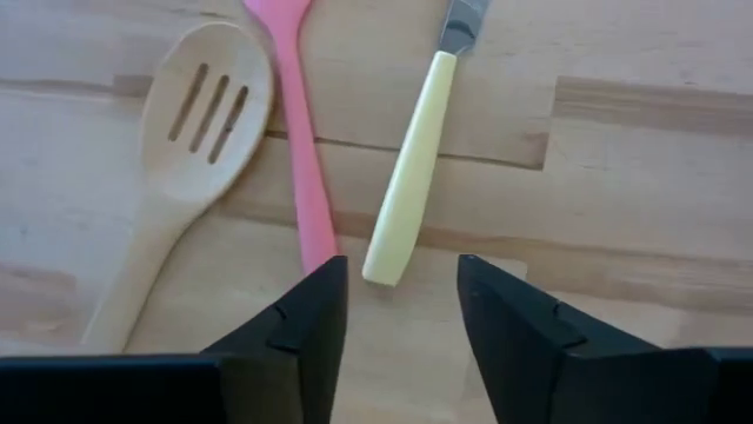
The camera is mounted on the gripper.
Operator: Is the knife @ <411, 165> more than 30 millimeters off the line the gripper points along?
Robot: No
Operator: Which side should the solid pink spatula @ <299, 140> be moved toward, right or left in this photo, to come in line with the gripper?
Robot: Right
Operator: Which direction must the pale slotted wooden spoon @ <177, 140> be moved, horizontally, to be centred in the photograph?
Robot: Right
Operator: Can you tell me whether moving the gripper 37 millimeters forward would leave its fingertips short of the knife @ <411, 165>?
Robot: Yes
